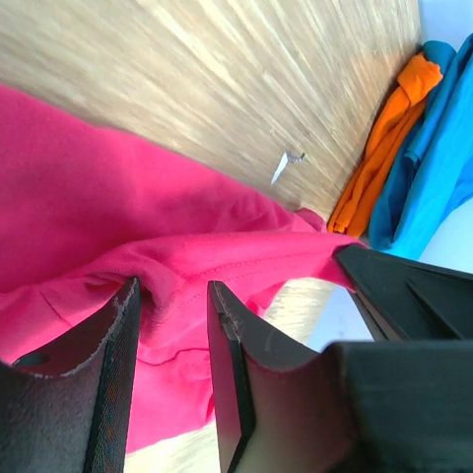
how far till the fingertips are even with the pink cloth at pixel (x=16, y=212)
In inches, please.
0.3 inches
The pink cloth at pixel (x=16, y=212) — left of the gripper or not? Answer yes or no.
Yes
